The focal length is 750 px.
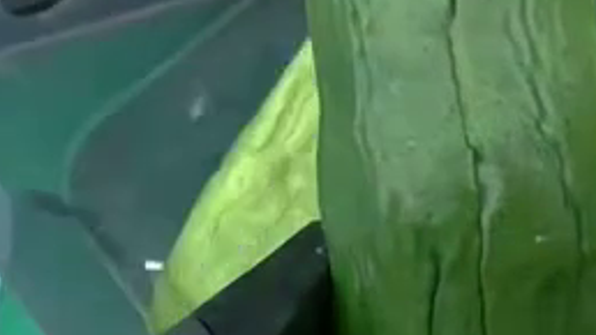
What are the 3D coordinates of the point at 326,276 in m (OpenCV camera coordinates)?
(0.004, 0.013, 0.091)

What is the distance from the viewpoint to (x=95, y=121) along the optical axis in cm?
25.1

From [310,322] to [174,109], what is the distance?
0.570 feet

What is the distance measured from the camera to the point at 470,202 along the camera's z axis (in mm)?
73

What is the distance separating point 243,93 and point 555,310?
182 mm

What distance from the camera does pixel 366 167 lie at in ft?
0.258

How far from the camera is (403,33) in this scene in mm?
77

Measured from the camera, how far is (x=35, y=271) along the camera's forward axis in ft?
0.754

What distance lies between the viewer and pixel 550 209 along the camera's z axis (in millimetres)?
73

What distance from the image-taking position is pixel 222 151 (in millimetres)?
239

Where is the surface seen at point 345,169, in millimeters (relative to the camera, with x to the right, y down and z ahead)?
(5, 0, 83)

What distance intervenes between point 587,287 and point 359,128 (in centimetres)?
2.9

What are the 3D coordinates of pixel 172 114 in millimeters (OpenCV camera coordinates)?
(-40, -18, 248)

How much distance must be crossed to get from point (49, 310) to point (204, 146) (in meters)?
0.065

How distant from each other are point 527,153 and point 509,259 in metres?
0.011

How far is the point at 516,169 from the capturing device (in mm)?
73

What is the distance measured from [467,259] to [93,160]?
19.3 centimetres

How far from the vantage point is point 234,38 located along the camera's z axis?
0.825 ft
